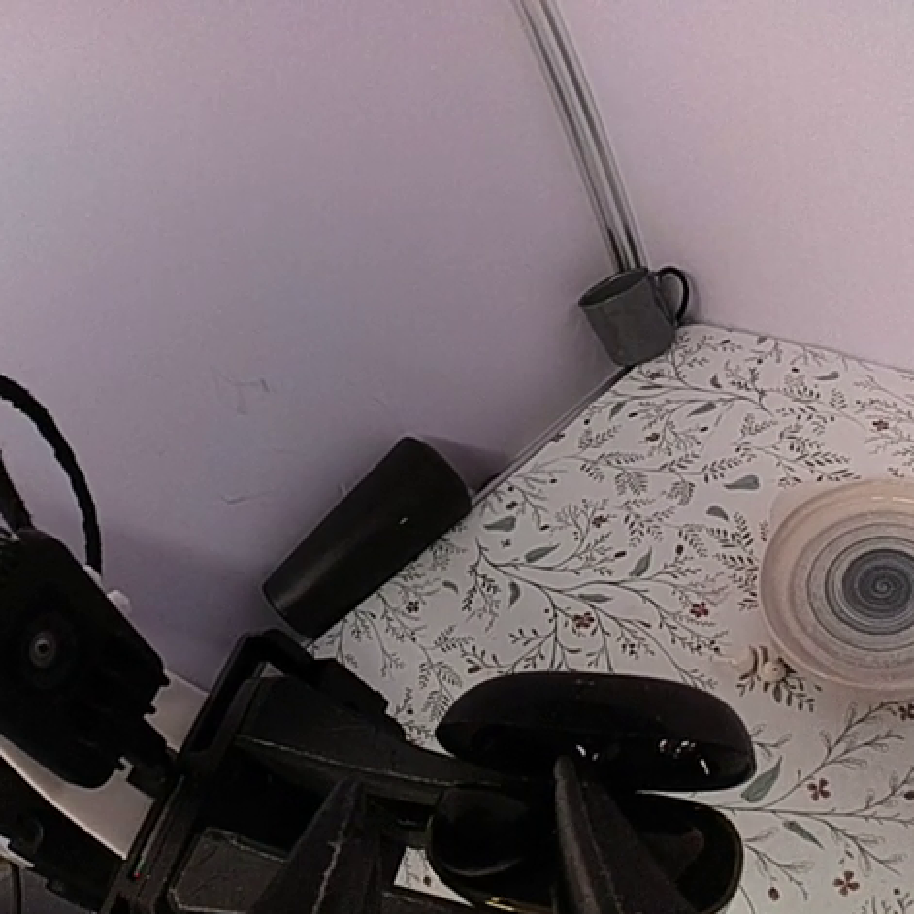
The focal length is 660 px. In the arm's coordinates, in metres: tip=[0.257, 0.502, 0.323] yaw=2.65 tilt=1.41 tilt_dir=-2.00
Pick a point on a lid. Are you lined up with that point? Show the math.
Lid: at (600, 728)
Spot straight below the gripper: (488, 822)
Error right in the image ≈ 0.024 m
Error up in the image ≈ 0.007 m
Image right, in the arm's axes = (cos(yaw), sin(yaw)) = (cos(2.65), sin(2.65)) = (-0.882, 0.472)
Image up, in the arm's axes = (-sin(yaw), cos(yaw)) = (-0.472, -0.882)
Move = error right · image right + error up · image up = 0.024 · (-0.882, 0.472) + 0.007 · (-0.472, -0.882) = (-0.024, 0.005) m
Target = tip + move = (0.257, 0.502) + (-0.024, 0.005) = (0.233, 0.507) m
Length of the move = √((-0.024)² + 0.005²) = 0.025 m
Lined up (within 0.02 m)? 0.025 ≥ 0.02, so no
